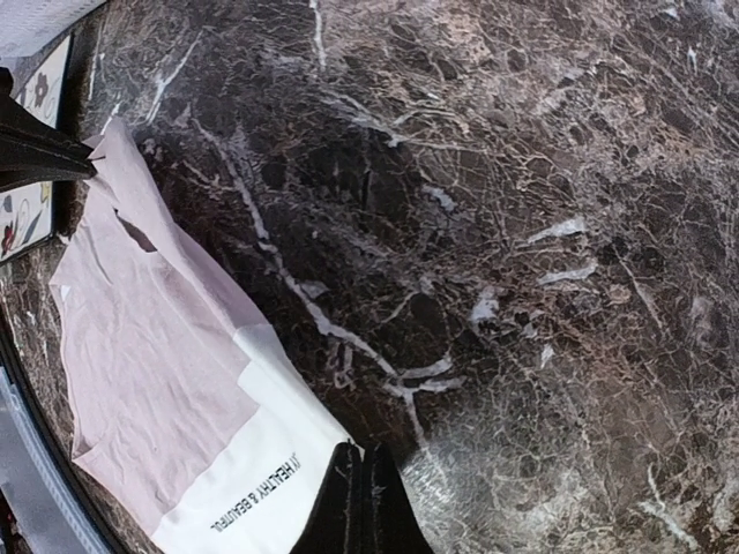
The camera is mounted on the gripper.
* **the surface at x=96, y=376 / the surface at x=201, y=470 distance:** 0.134 m
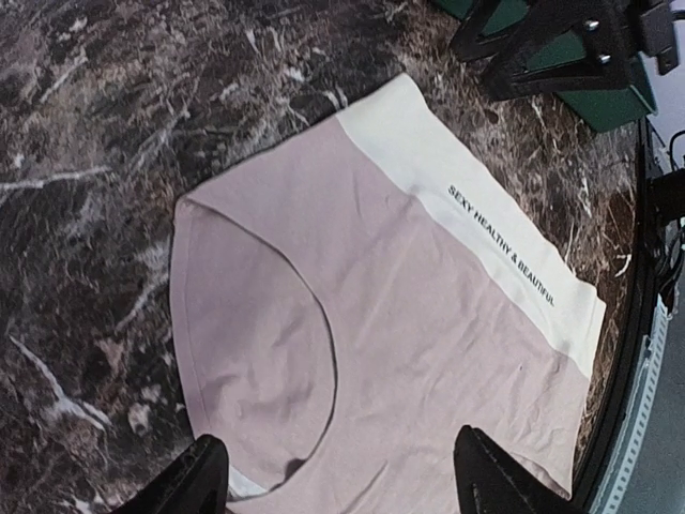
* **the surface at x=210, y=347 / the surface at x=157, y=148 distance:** 0.113 m
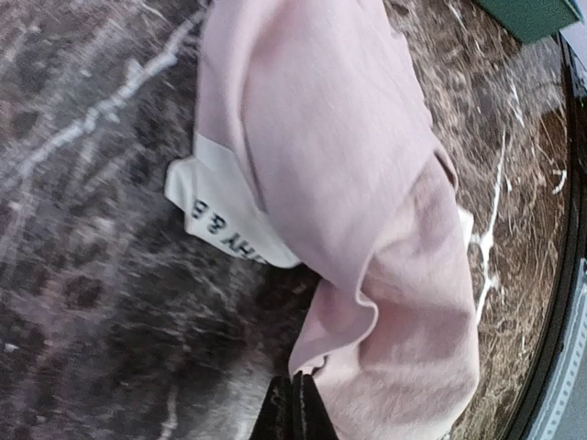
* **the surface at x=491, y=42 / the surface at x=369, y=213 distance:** 0.281 m
